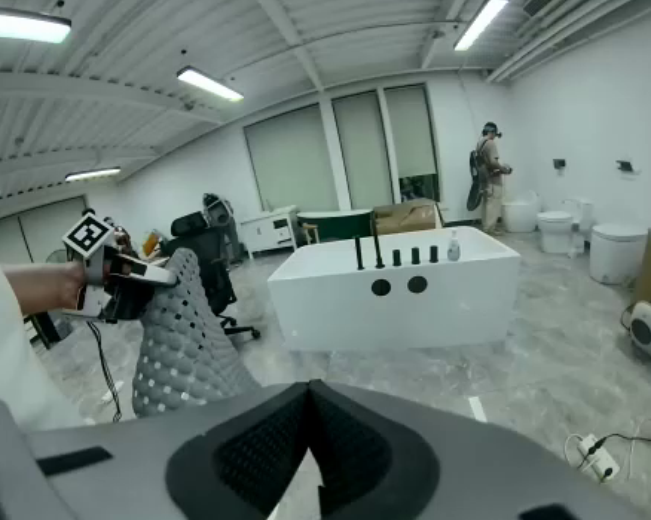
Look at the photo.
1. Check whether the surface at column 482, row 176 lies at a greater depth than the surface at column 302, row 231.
No
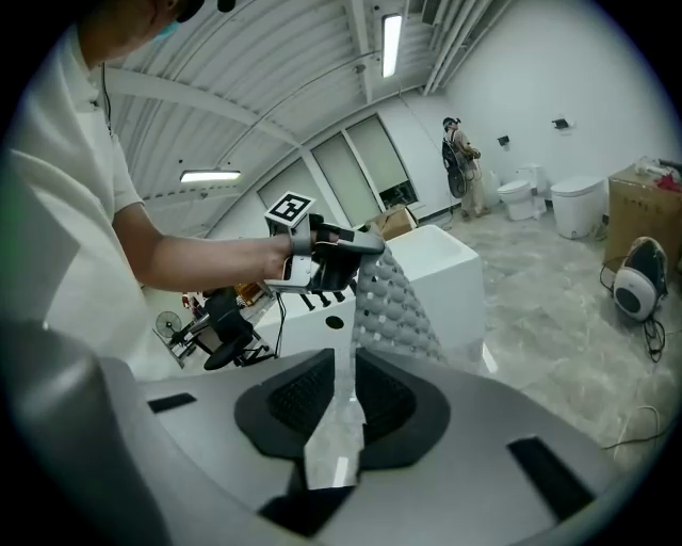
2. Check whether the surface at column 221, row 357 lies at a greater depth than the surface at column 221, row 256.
Yes
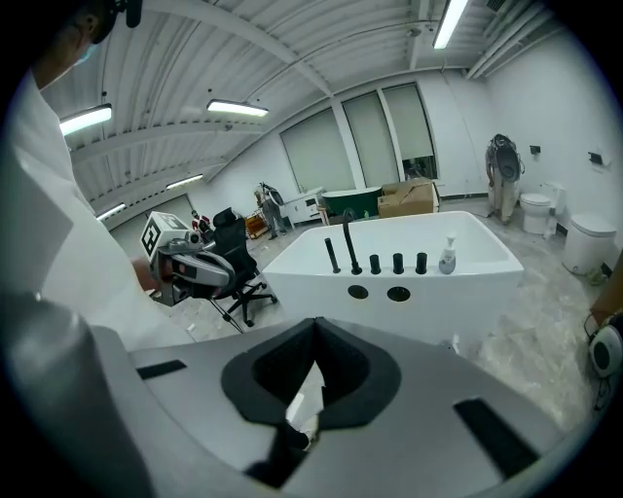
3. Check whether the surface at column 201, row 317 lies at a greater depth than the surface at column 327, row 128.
No
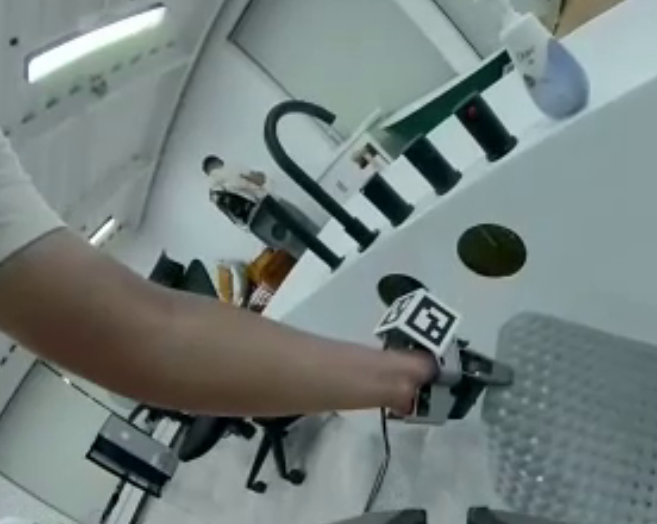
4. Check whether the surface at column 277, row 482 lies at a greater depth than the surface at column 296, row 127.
No
